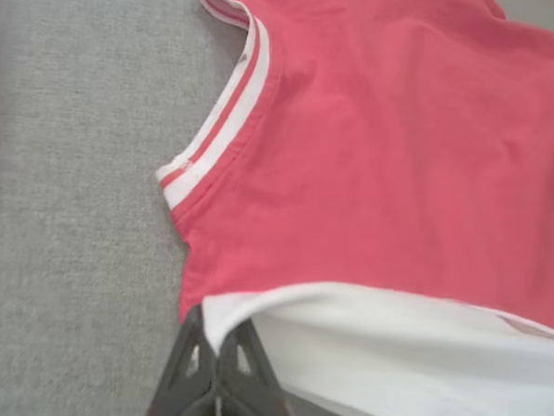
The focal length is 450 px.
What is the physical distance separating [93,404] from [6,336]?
4.1 centimetres

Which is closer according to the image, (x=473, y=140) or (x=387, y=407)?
(x=387, y=407)

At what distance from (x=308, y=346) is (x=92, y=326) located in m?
0.091

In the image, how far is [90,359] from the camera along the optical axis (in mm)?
158

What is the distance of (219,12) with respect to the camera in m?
0.270

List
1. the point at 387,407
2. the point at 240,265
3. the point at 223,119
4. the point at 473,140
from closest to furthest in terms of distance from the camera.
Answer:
the point at 387,407, the point at 240,265, the point at 223,119, the point at 473,140

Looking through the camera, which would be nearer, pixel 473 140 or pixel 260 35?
pixel 260 35

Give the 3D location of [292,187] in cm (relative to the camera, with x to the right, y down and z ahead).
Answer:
(0.7, -0.9, 21.8)

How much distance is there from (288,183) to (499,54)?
0.683 ft

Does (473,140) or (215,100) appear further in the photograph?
(473,140)

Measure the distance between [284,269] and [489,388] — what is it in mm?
91

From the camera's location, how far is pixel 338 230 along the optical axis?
0.708ft

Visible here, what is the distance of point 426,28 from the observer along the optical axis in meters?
0.320

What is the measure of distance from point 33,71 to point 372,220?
174 mm

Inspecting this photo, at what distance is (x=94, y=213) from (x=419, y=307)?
0.131 meters

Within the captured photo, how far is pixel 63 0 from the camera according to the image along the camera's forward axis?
24.2 centimetres

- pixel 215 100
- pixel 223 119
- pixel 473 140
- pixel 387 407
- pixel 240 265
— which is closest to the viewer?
pixel 387 407

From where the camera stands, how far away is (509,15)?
0.407m

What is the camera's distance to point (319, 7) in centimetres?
28.3

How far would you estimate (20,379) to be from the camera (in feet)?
0.480

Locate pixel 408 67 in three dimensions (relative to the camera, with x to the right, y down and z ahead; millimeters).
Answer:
(74, -79, 285)

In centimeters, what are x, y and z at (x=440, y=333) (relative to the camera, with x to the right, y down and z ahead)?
(4.6, 3.5, 12.9)

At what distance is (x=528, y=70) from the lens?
0.336 meters
